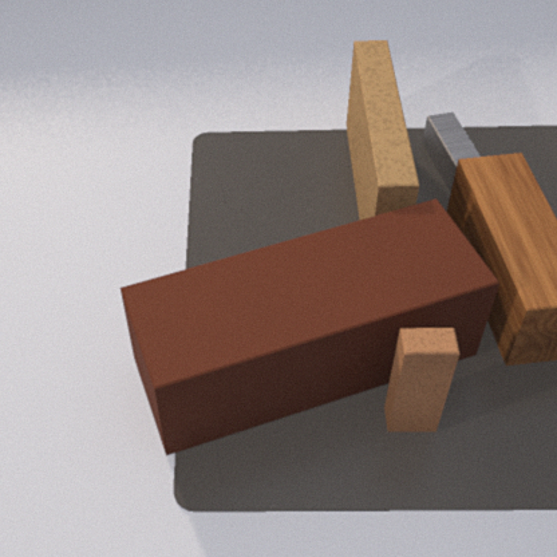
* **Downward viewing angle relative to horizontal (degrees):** 50
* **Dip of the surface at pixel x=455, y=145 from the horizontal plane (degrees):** 1
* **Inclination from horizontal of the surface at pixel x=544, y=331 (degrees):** 90
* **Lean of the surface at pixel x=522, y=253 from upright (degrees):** 90
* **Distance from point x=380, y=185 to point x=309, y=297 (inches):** 3
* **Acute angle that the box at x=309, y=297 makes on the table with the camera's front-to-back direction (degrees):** 68
